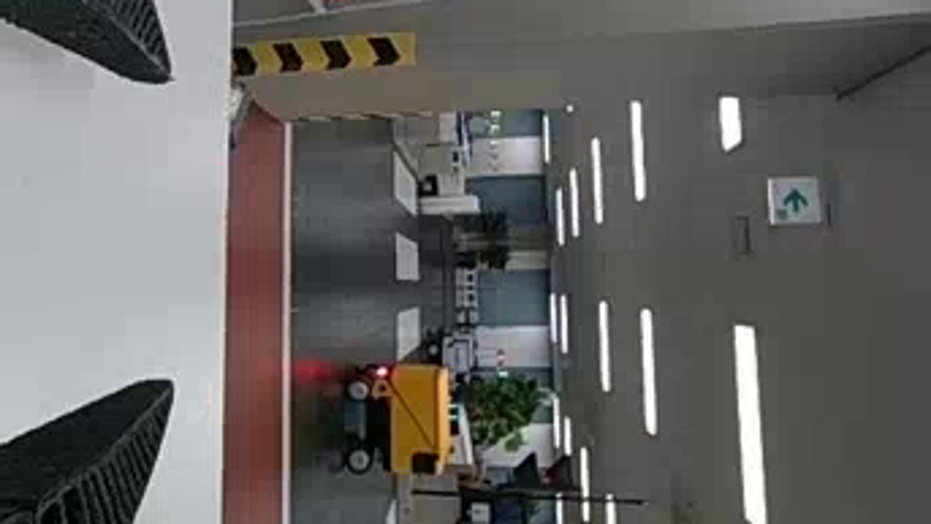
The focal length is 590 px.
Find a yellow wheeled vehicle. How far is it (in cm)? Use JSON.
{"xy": [397, 397], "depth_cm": 419.3}
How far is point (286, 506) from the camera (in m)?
3.281
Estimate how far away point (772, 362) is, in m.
3.424
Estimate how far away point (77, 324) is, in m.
0.375
